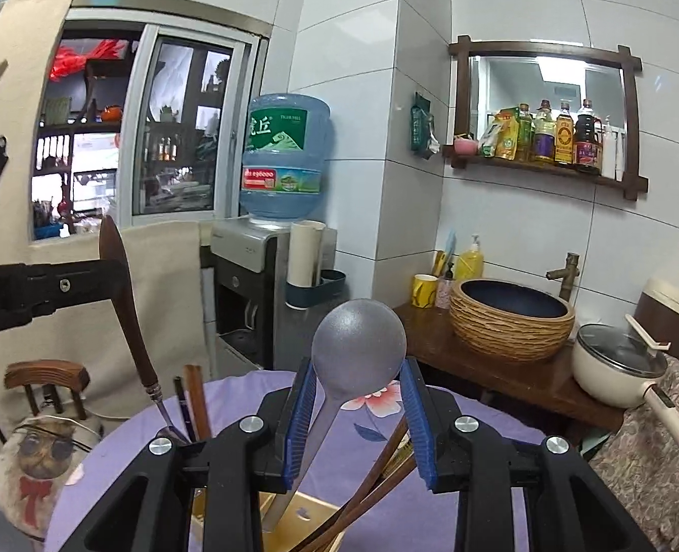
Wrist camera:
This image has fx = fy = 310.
the spot at <134, 288> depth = 837 mm
the spot at <139, 420>–the spot at <506, 322> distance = 779 mm
closer one (the spot at <506, 322>, the spot at <299, 356>) = the spot at <506, 322>
measured depth of the spot at <590, 245> = 786 mm
distance camera to the spot at <462, 55> = 923 mm
